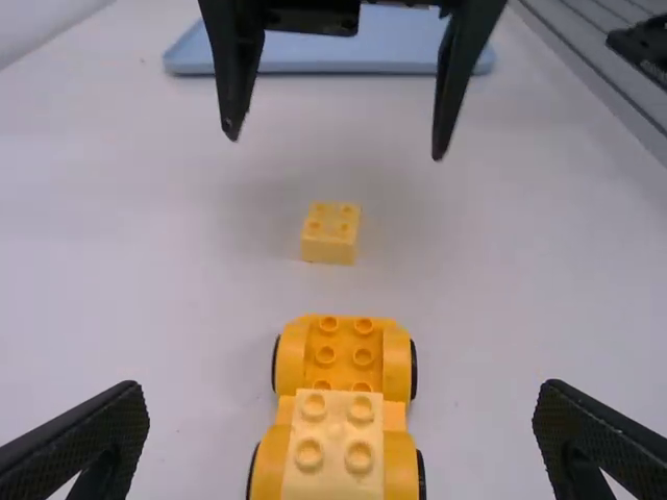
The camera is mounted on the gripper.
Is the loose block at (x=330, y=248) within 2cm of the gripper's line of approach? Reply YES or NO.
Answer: NO.
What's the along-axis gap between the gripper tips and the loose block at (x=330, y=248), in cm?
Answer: Approximately 14.8cm.
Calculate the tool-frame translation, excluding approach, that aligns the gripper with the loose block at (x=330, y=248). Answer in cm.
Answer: 0.7cm to the left / 3.0cm down.
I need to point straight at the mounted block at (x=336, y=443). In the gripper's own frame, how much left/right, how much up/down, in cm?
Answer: 0.3cm to the left / 4.4cm down.
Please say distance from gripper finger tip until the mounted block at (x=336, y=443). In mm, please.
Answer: Approximately 50mm.
